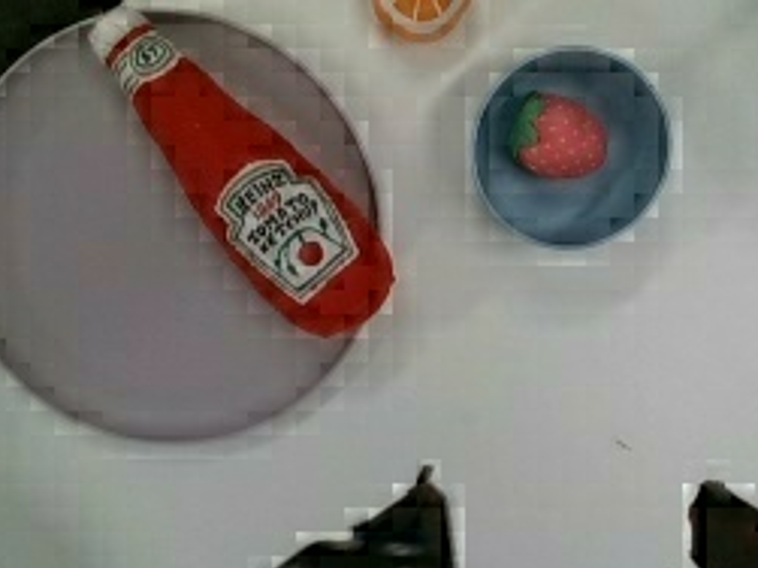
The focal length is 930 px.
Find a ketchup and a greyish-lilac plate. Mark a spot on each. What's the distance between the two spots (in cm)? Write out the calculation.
Ketchup: at (255, 194), depth: about 49.1 cm
Greyish-lilac plate: at (89, 285), depth: about 53.9 cm
Offset across the image: about 11.2 cm
Depth offset = 53.9 - 49.1 = 4.8 cm
Straight-line distance = sqrt(offset across the image^2 + depth offset^2) = sqrt(11.2^2 + 4.8^2) = 12.2 cm
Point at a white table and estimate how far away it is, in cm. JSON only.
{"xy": [647, 364], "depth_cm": 56.1}
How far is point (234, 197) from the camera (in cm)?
49.2
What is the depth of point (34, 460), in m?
0.545
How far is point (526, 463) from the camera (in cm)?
55.4
